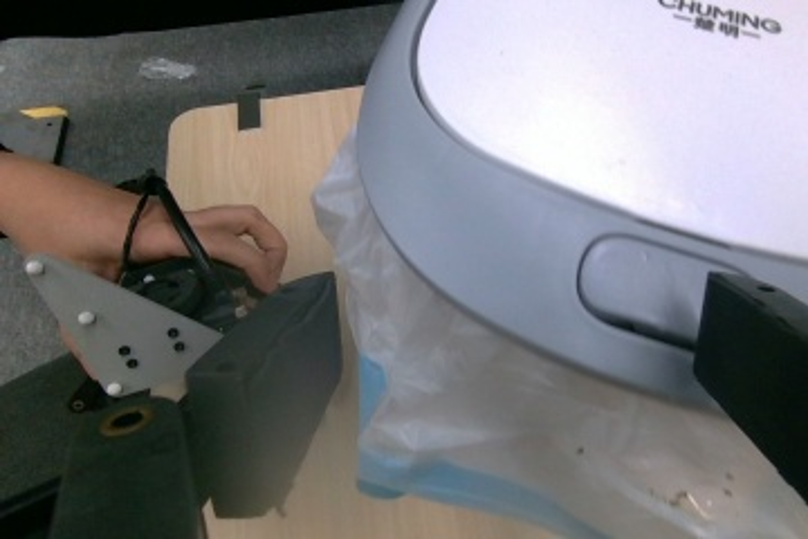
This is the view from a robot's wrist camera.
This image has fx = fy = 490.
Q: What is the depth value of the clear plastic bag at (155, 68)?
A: About 1376mm.
